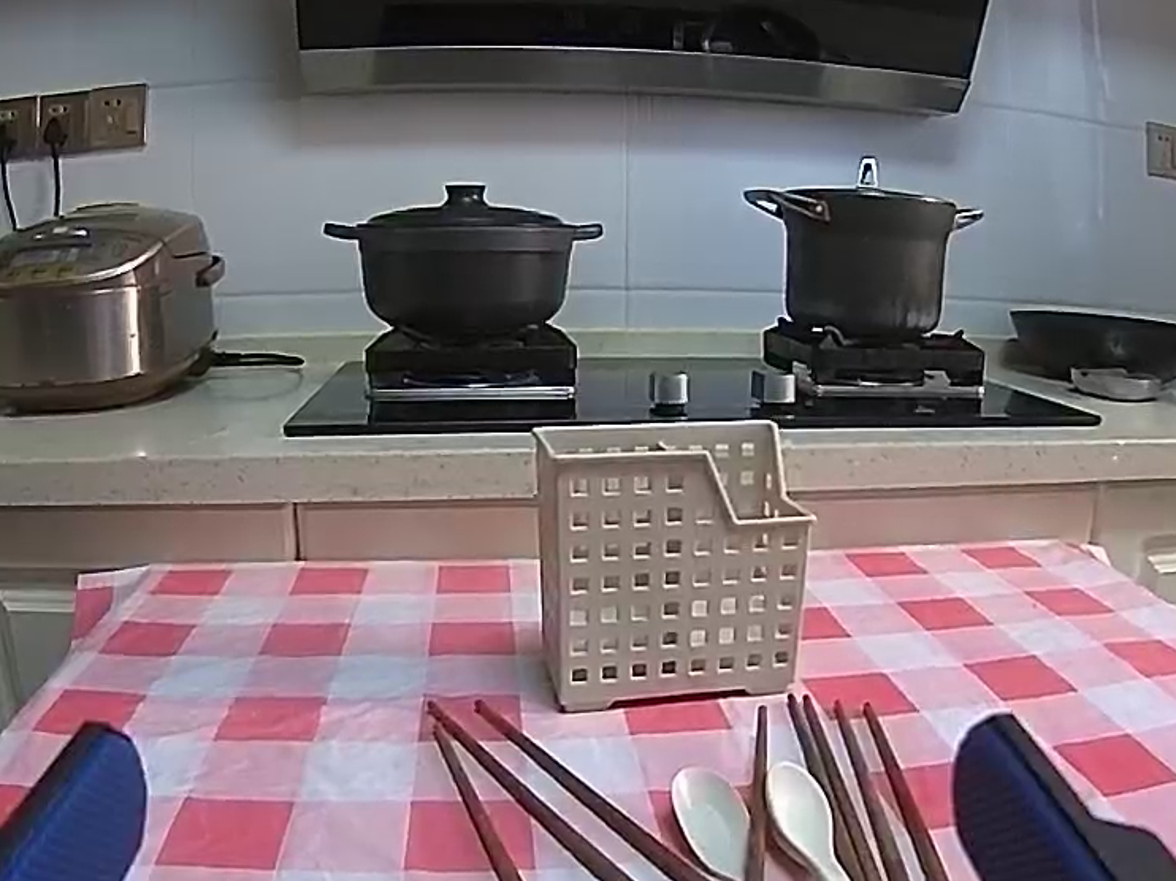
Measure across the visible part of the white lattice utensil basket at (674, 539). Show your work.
Actual size ≈ 14.9 cm
Opposite edges: (541, 570), (806, 557)
Size in the image = √((806 - 541)² + (570 - 557)²) = 265 px
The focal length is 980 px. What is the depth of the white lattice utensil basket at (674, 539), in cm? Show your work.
Depth = focal length · actual size / size in the image = 980 · 14.9 / 265 = 55.1 cm
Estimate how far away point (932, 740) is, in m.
0.487
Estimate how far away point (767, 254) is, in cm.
136.3
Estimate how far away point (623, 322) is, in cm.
136.7
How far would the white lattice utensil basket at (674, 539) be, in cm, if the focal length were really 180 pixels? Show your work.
Depth = focal length · actual size / size in the image = 180 · 14.9 / 265 = 10.1 cm
